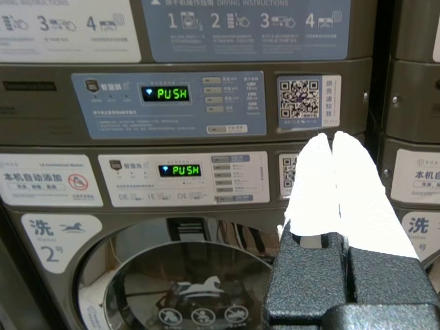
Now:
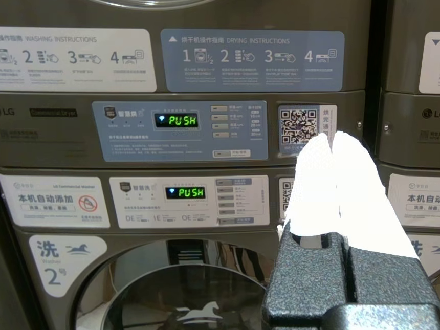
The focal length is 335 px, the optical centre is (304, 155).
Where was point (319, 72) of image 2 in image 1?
[322, 39]
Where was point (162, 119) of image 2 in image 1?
[150, 93]
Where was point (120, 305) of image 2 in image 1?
[122, 278]
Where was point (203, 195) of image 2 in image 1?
[198, 173]
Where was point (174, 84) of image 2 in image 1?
[160, 54]
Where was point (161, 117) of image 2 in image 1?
[148, 91]
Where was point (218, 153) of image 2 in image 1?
[212, 129]
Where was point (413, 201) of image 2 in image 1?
[420, 178]
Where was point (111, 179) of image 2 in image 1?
[100, 157]
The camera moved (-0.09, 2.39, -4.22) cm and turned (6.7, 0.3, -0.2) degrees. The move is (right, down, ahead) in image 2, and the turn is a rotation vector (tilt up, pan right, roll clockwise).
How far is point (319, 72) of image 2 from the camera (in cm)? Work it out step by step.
Match in image 1: (322, 39)
Lens distortion: small
With the camera's turn undone = (322, 39) rotated by (-6.7, -0.3, 0.2) degrees = (320, 81)
Shift in y = 81 - 72 = 9 px, too small to triangulate
Depth by eye ≈ 55.1 cm
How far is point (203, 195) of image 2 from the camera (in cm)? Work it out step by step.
Match in image 1: (198, 173)
Lens distortion: small
With the camera's turn undone = (198, 173) rotated by (-6.7, -0.3, 0.2) degrees = (195, 212)
Shift in y = 212 - 195 = 17 px
Pixels from centre = 212 - 155 = 57 px
Depth = (focal length * move down - pixels from centre * move ahead) / shift = (335 * 2.39 - 57 * (-4.22)) / 17 = (800.65 - (-240.54)) / 17 = 1041.19 / 17 = 61.2 cm
